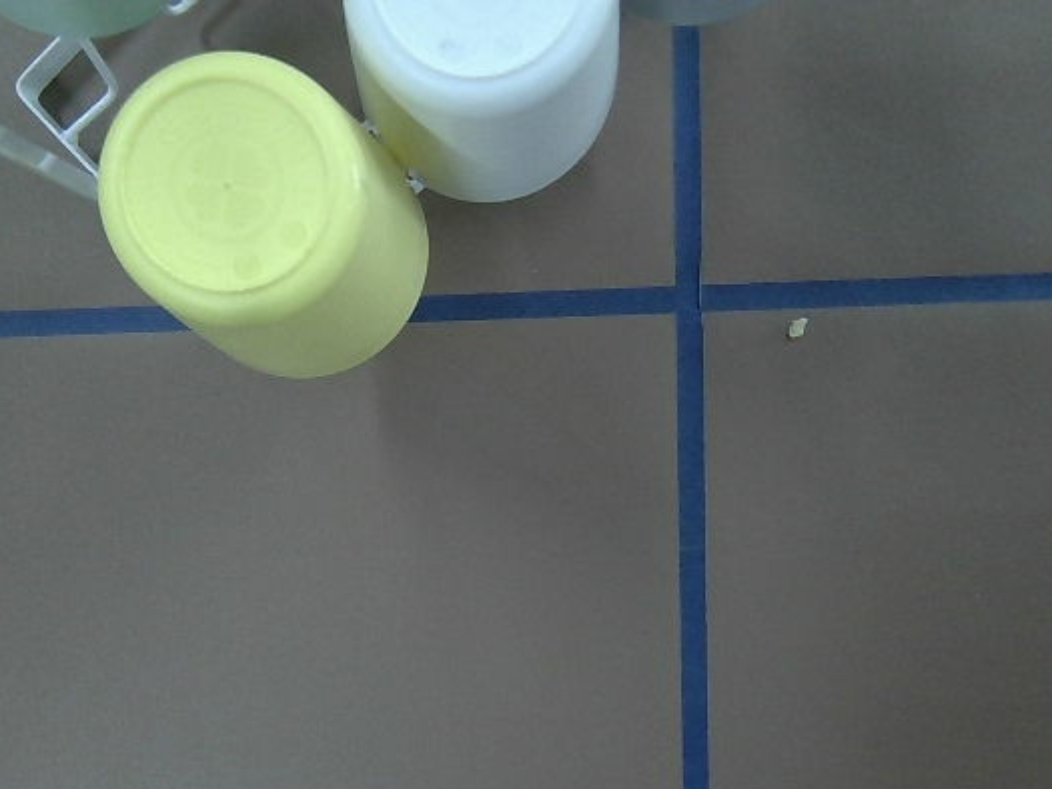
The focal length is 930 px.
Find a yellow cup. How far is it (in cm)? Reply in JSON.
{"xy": [257, 211], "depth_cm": 19.5}
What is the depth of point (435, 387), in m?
0.352
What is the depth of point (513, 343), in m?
0.349
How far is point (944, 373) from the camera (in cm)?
34.2
